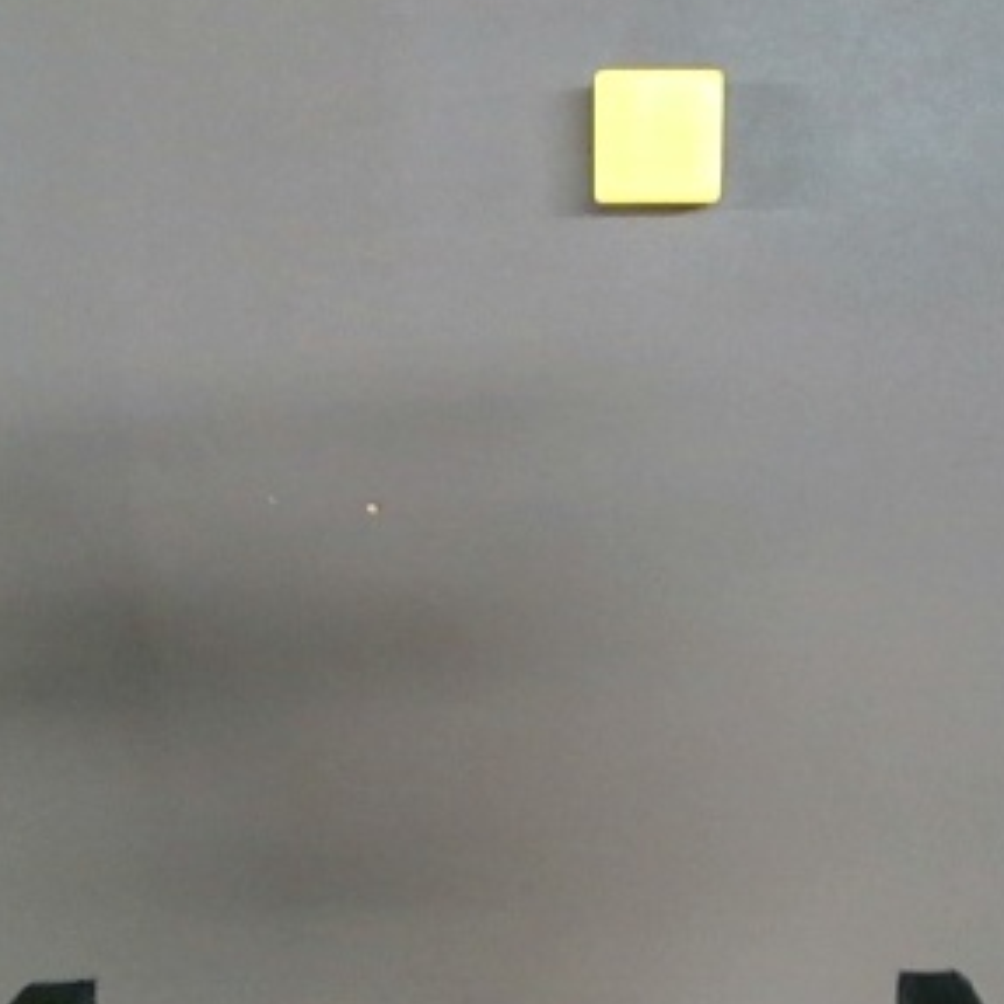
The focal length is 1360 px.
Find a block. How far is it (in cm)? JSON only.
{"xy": [659, 138], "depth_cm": 52.4}
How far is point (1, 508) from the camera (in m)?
0.609
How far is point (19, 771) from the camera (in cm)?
63.6
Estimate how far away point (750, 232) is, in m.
0.570
